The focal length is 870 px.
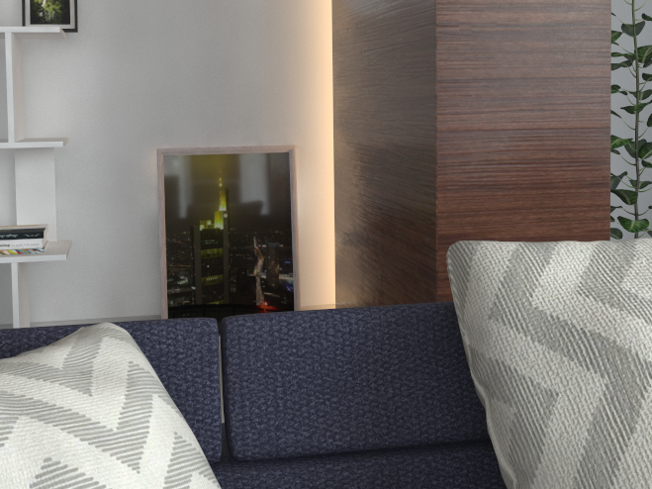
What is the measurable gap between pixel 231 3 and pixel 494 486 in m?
2.32

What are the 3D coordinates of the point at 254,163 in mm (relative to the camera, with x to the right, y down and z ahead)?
(-258, -291, 3146)

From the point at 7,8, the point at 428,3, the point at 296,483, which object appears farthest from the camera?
the point at 7,8

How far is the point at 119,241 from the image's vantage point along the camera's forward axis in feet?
10.1

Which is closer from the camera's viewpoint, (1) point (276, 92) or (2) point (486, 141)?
(2) point (486, 141)

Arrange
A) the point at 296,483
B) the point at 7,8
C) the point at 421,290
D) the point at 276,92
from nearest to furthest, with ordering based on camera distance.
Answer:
1. the point at 296,483
2. the point at 421,290
3. the point at 7,8
4. the point at 276,92

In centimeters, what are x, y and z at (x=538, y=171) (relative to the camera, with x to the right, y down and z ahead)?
(52, -18, 215)

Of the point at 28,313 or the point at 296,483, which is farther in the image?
the point at 28,313

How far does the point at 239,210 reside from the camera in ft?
10.3

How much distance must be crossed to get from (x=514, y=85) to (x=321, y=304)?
4.67 ft

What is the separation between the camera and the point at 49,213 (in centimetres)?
299

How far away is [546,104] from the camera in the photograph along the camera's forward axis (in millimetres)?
2124

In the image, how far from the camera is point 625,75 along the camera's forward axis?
3299mm

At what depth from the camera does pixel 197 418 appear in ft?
3.40

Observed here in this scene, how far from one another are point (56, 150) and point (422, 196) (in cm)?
144

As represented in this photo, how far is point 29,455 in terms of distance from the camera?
74 centimetres

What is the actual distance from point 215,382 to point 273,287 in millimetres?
2146

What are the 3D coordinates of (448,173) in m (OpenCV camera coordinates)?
(0.29, -0.17, 2.09)

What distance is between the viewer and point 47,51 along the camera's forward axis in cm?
293

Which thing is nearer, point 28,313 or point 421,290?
point 421,290

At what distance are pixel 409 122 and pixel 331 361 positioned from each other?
128 cm

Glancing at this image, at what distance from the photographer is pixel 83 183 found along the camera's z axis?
3030 millimetres

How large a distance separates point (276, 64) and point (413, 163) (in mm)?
1053
